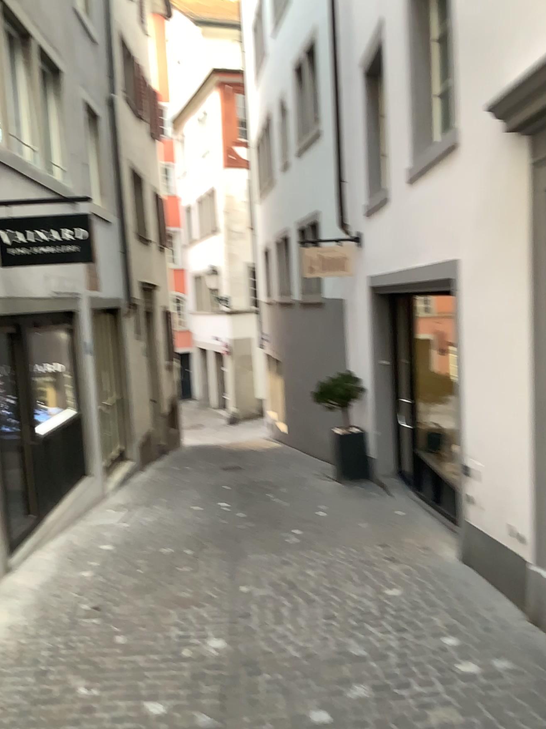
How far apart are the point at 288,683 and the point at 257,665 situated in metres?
0.28

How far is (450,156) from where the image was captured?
4627 mm

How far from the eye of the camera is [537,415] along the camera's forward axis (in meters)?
3.61

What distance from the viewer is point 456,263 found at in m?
4.62

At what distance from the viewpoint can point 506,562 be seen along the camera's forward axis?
166 inches

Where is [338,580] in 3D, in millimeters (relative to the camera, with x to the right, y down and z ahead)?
(466, 1540, 4729)

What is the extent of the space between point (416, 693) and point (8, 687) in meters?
2.02

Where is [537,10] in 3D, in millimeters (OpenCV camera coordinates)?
(1318, -1759, 3315)

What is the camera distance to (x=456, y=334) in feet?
15.7

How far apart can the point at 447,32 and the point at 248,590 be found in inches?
162

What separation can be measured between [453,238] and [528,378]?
136 centimetres

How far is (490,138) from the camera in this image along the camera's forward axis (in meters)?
4.03

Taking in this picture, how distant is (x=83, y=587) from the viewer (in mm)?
4851

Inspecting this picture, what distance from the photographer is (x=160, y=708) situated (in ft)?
10.1

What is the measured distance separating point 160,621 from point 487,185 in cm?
338

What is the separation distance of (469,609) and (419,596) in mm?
368

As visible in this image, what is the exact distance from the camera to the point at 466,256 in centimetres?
445

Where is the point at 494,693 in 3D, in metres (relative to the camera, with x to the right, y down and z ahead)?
(1.02, 1.51, 3.04)
